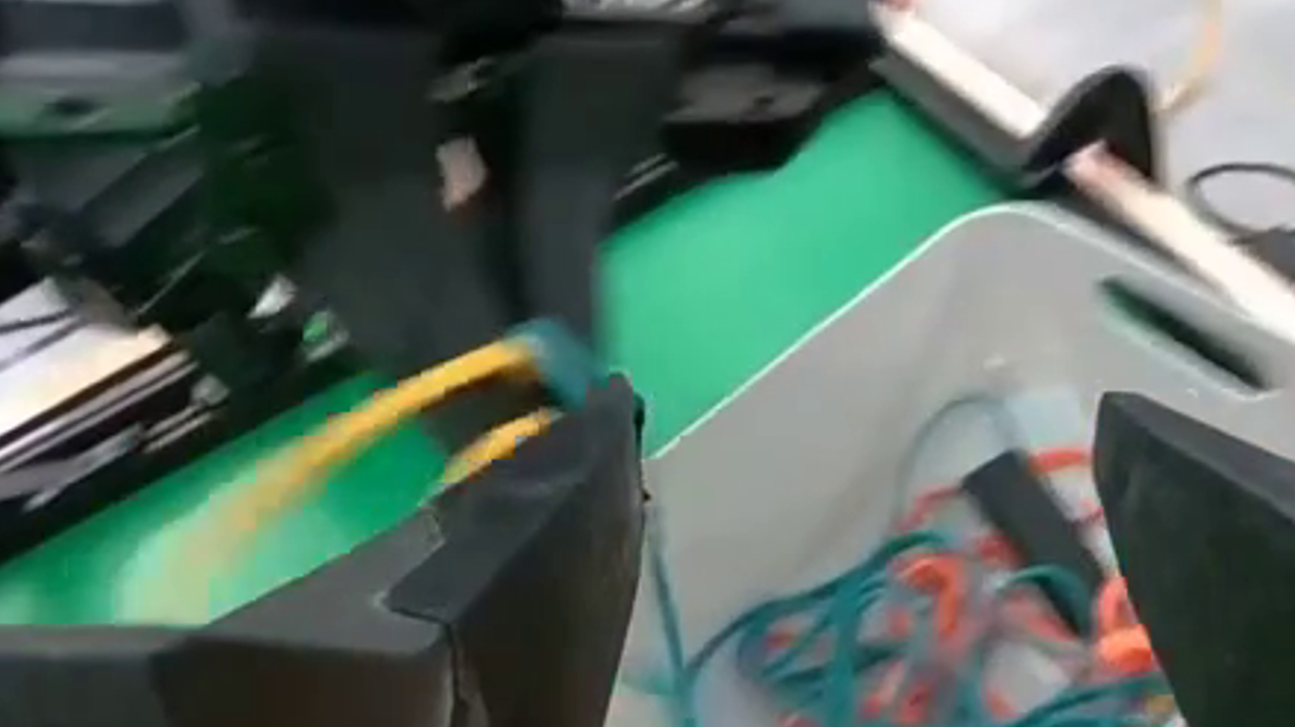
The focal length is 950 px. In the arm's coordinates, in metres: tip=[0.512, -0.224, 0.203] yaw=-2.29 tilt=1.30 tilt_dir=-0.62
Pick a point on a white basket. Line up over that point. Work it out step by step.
White basket: at (987, 319)
Where the gripper would land: below the picture
Offset right in the picture ≈ 0.012 m
Offset up in the picture ≈ 0.174 m
Picture right, in the arm's axes = (cos(yaw), sin(yaw)) = (cos(-2.29), sin(-2.29)) = (-0.659, -0.752)
Picture up, in the arm's axes = (-sin(yaw), cos(yaw)) = (0.752, -0.659)
Move = offset right · picture right + offset up · picture up = 0.012 · (-0.659, -0.752) + 0.174 · (0.752, -0.659) = (0.123, -0.124) m
Goal = tip + move = (0.512, -0.224) + (0.123, -0.124) = (0.635, -0.348) m
Distance to move = √(0.123² + (-0.124)²) = 0.175 m
Lined up before the move (within 0.02 m)? 0.175 ≥ 0.02, so no
